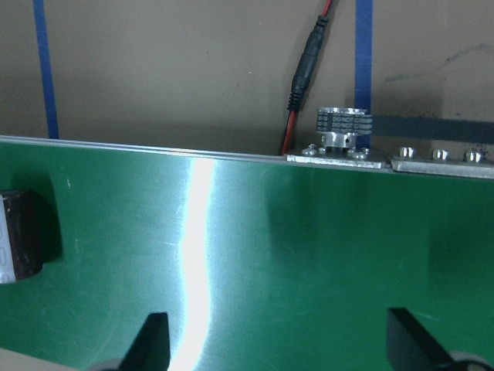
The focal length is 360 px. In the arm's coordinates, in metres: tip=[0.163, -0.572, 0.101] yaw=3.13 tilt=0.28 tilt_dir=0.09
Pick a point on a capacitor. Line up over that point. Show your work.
Capacitor: pixel (21, 254)
Where the gripper would land: (288, 287)
Offset right in the image ≈ -0.160 m
Offset up in the image ≈ 0.013 m
Image right, in the arm's axes = (cos(yaw), sin(yaw)) = (cos(3.13), sin(3.13)) = (-1.000, 0.012)
Image up, in the arm's axes = (-sin(yaw), cos(yaw)) = (-0.012, -1.000)
Move = offset right × image right + offset up × image up = -0.160 × (-1.000, 0.012) + 0.013 × (-0.012, -1.000) = (0.160, -0.015) m
Target = tip + move = (0.163, -0.572) + (0.160, -0.015) = (0.323, -0.587) m
Length of the move = √(0.160² + (-0.015)²) = 0.161 m
Lined up before moving (within 0.02 m)? 0.161 ≥ 0.02, so no
